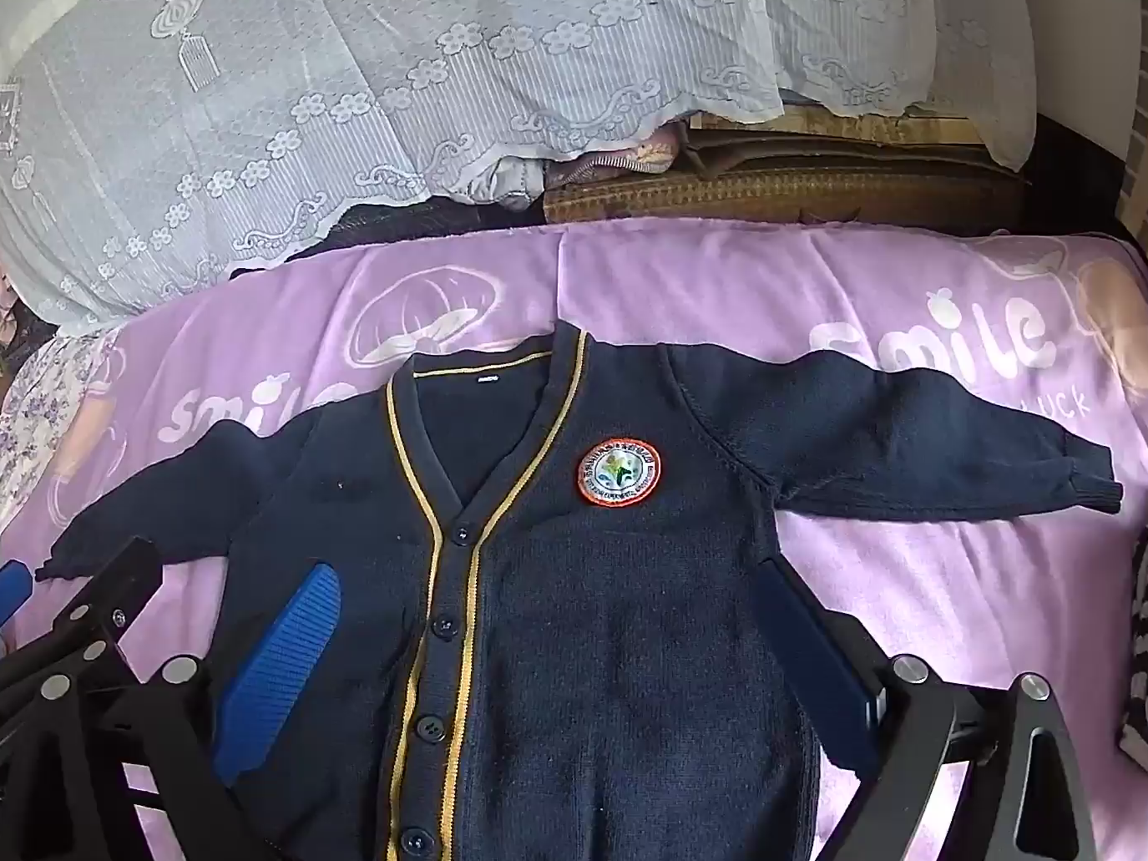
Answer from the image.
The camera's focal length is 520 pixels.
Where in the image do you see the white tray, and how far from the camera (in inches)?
Can't see any white tray
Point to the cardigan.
(652, 641)
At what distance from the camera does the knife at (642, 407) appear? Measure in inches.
Not in the image
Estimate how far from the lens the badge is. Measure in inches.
Approximately 11.9 inches
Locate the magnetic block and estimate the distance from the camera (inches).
No magnetic block visible
